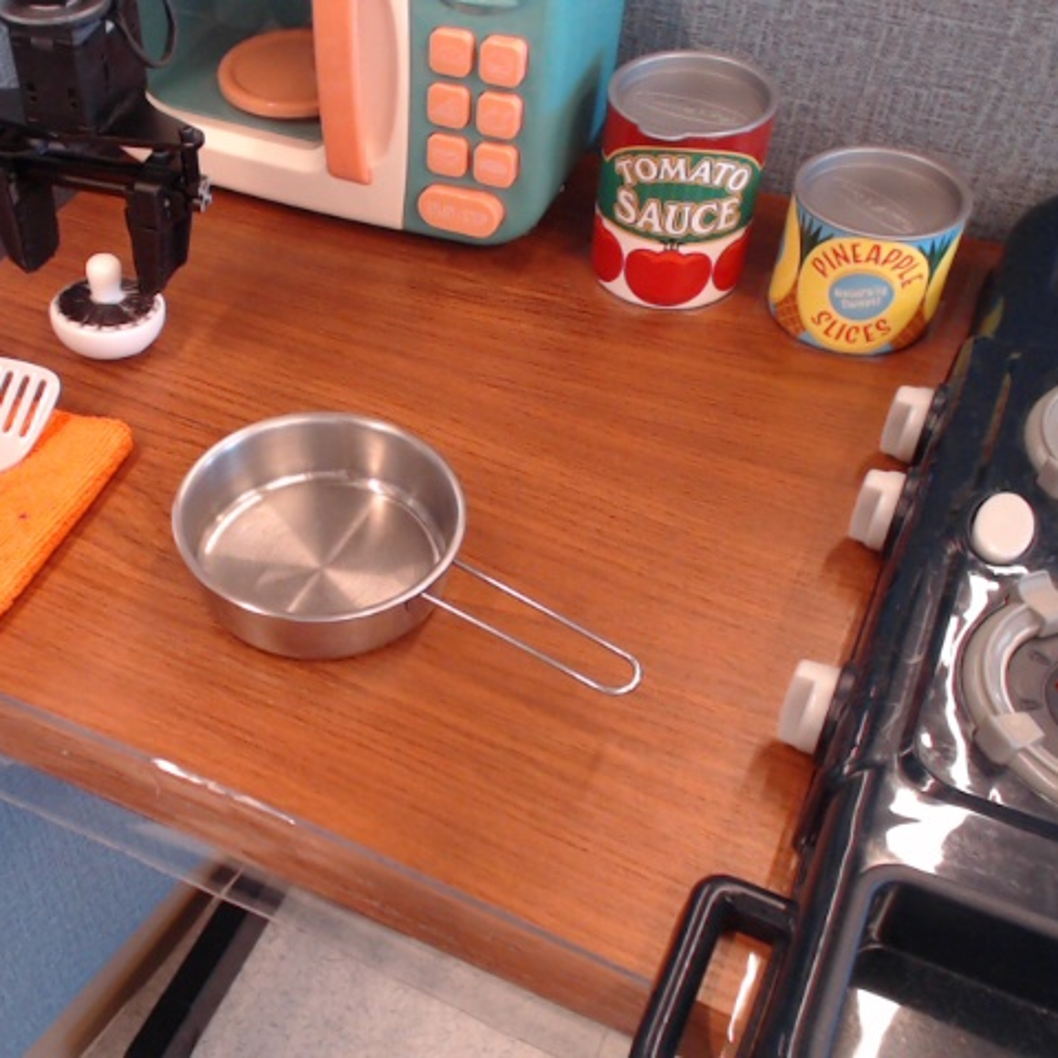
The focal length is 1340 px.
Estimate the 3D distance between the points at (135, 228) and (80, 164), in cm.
3.3
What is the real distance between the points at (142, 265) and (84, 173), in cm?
4.0
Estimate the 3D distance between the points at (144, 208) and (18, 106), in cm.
6.2
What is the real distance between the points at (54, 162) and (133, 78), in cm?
4.3
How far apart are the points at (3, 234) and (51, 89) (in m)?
0.07
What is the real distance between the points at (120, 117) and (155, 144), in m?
0.02
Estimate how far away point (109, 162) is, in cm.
50.7
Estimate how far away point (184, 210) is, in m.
0.51
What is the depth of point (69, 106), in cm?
47.9
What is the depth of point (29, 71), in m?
0.47
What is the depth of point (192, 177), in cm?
49.4
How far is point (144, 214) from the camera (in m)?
0.50
